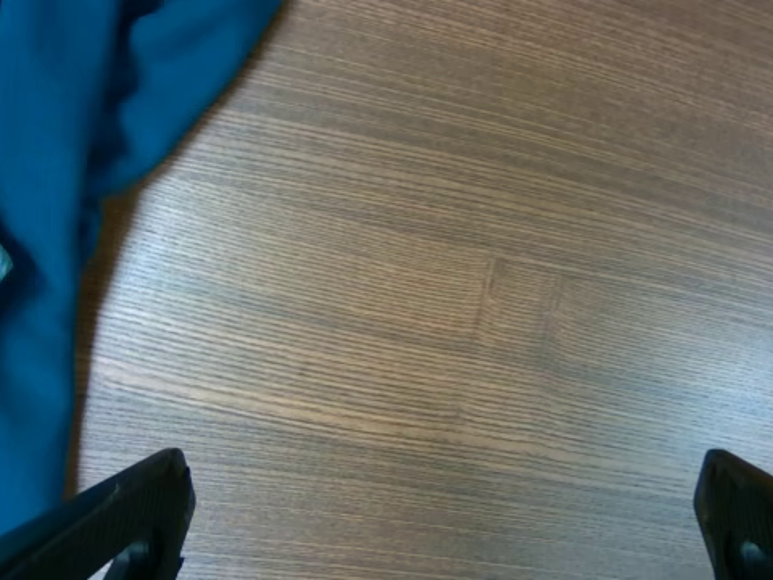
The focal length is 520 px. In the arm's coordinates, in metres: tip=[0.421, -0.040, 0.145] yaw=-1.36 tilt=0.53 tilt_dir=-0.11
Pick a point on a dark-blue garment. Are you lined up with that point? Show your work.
Dark-blue garment: at (105, 71)
Going straight down, the gripper lands at: (385, 377)
Gap right in the picture: about -0.115 m
Gap up in the picture: about 0.125 m
Picture right, in the arm's axes = (cos(yaw), sin(yaw)) = (cos(-1.36), sin(-1.36)) = (0.209, -0.978)
Picture up, in the arm's axes = (-sin(yaw), cos(yaw)) = (0.978, 0.209)
Move = gap right * picture right + gap up * picture up = -0.115 * (0.209, -0.978) + 0.125 * (0.978, 0.209) = (0.098, 0.139) m
New position = tip + move = (0.421, -0.040) + (0.098, 0.139) = (0.519, 0.099) m
Distance to move = sqrt(0.098^2 + 0.139^2) = 0.170 m
Lined up (within 0.02 m)? 0.170 >= 0.02, so no
